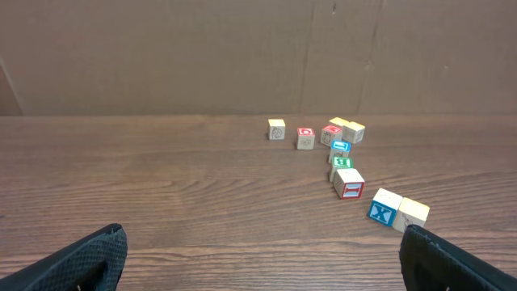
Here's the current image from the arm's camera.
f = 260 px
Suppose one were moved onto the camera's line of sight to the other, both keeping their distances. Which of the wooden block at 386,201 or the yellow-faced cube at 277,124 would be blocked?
The yellow-faced cube.

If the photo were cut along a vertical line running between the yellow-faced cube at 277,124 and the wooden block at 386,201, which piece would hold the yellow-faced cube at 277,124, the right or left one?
Left.

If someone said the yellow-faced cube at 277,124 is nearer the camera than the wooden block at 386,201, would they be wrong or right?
Wrong.

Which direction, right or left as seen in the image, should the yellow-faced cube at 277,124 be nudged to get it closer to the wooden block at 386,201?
Right.

